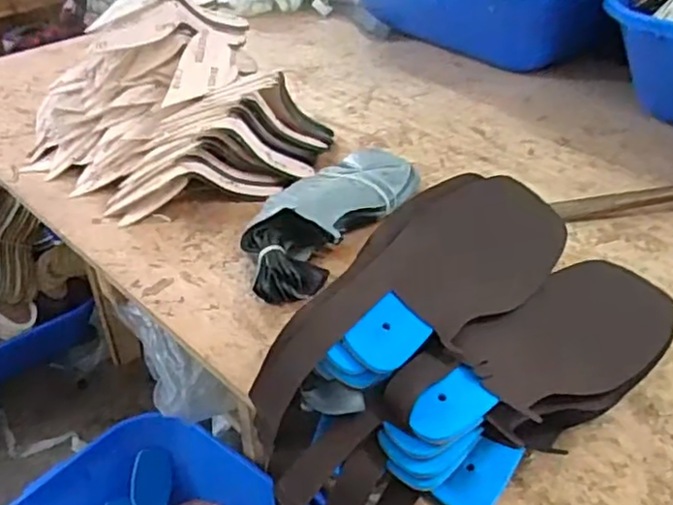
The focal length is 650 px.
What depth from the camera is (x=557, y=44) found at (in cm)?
110.9

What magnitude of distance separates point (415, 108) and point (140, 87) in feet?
1.433

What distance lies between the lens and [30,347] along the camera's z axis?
4.981ft

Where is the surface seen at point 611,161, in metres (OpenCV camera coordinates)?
(0.370, -0.123, 0.904)

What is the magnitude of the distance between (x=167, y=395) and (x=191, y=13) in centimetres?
56.8

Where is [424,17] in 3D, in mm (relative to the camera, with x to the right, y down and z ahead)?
(164, -440, 1250)

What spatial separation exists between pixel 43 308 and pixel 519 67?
46.24 inches

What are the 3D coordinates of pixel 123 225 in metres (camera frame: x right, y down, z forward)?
(-0.267, -0.033, 0.797)

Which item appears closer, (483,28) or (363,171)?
(363,171)

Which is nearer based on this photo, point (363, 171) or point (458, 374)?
point (458, 374)

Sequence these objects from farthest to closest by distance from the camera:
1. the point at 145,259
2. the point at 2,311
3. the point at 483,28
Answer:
1. the point at 2,311
2. the point at 483,28
3. the point at 145,259

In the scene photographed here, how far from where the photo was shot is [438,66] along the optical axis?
4.008 feet

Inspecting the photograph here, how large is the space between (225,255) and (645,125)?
0.652 meters

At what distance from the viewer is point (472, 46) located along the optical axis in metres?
1.210

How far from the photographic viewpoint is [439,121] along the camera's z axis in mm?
1030

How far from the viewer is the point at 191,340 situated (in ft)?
2.052

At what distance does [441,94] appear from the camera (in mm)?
1111

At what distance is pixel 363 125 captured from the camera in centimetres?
102.7

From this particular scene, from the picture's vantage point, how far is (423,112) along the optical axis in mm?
1056

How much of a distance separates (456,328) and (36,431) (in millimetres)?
1267

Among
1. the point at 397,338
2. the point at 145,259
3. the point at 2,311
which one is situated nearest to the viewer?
the point at 397,338

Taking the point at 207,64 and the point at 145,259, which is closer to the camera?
the point at 145,259

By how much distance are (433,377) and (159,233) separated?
439 millimetres
